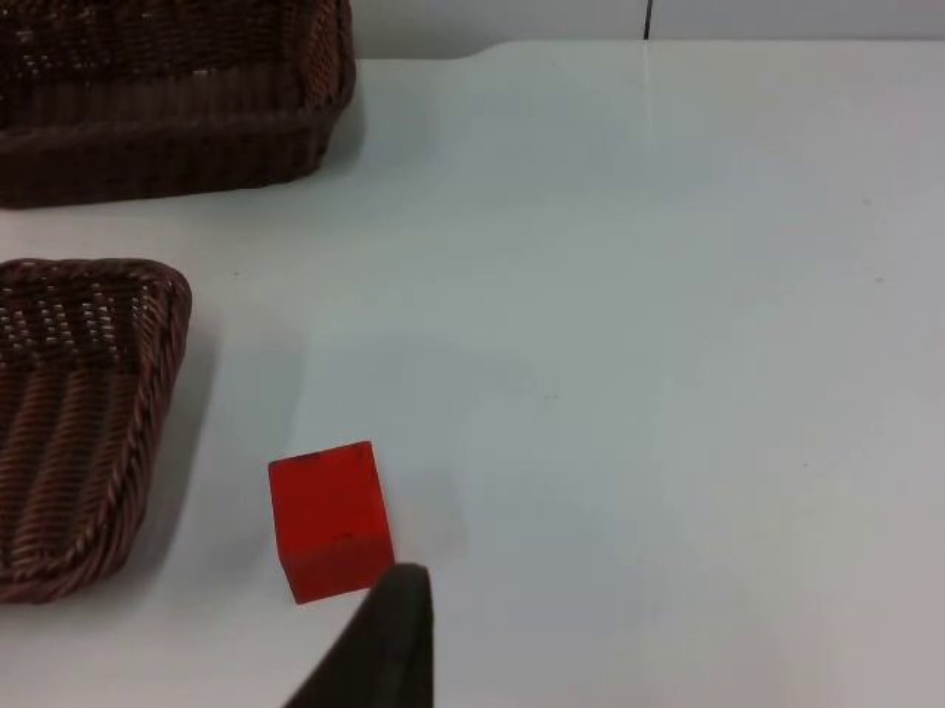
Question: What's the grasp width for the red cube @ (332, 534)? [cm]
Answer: Close to 5 centimeters.

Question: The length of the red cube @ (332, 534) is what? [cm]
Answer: close to 7 centimeters

